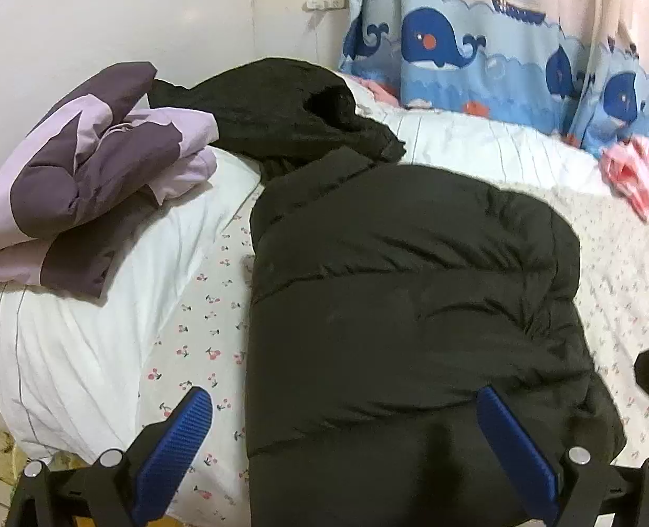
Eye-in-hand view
Operator: What is the Euclidean distance between the surface at 420,348 and the surface at 195,177? Roughly is fine. Spell it out.
Robot: three hundred eighty-eight millimetres
Operator: Can you see the cherry-print bed sheet? (Y/N)
Robot: Y
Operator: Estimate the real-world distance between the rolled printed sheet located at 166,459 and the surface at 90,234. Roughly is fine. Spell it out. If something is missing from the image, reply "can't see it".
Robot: can't see it
Operator: nearer the camera? the surface at 449,465 or the folded purple quilt located at 80,190
If something is missing from the image, reply "can't see it".
Robot: the surface at 449,465
